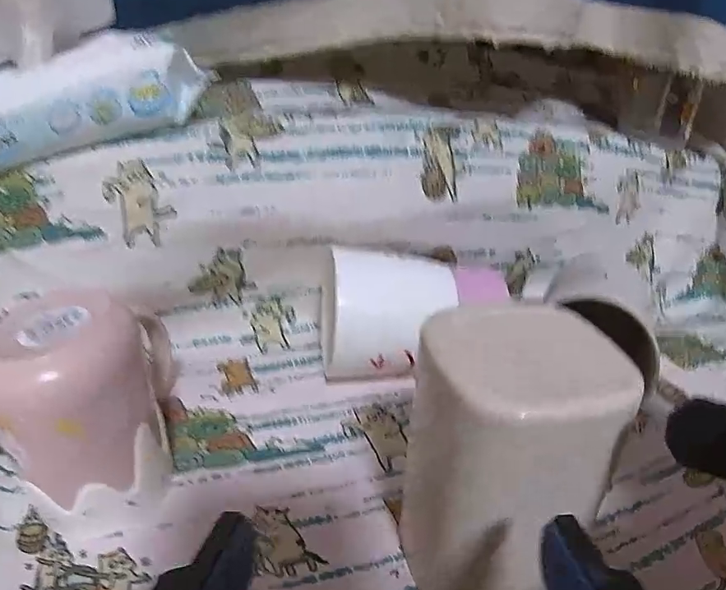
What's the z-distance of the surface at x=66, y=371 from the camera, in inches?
around 6.7 in
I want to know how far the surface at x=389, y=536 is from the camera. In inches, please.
around 8.1 in
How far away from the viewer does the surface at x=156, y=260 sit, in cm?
around 29.6 cm
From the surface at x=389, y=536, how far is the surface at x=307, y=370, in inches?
around 5.5 in
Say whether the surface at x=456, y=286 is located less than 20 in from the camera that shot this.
yep
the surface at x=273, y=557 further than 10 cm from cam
yep
